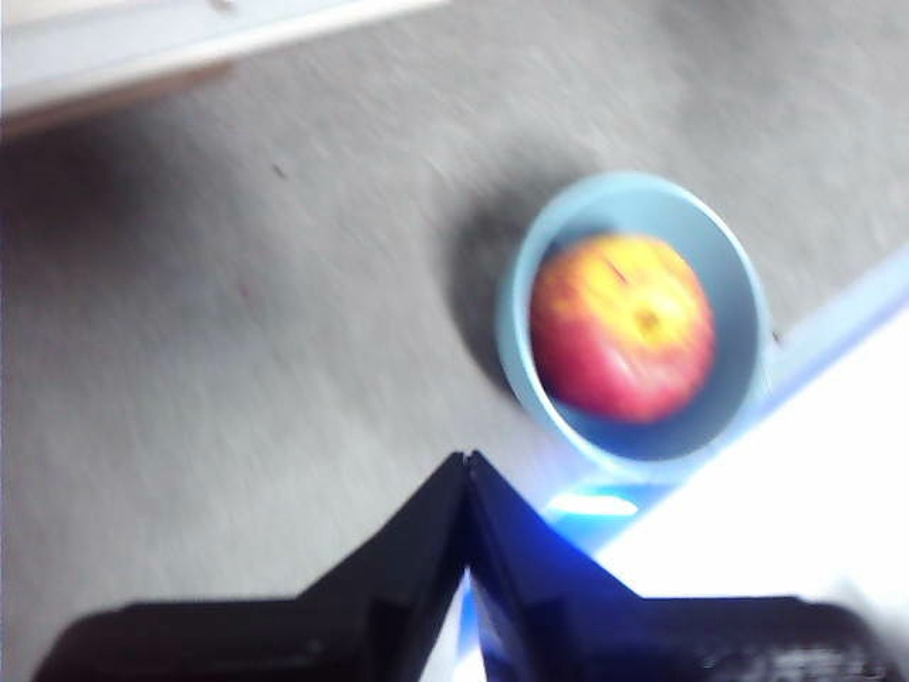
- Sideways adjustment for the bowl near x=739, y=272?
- Something like 4.7 in right.
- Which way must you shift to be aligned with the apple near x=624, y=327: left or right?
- The answer is right.
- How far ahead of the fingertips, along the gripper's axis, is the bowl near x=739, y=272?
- The bowl near x=739, y=272 is 6.7 in ahead.
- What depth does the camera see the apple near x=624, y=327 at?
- The apple near x=624, y=327 sits about 9.4 in away.
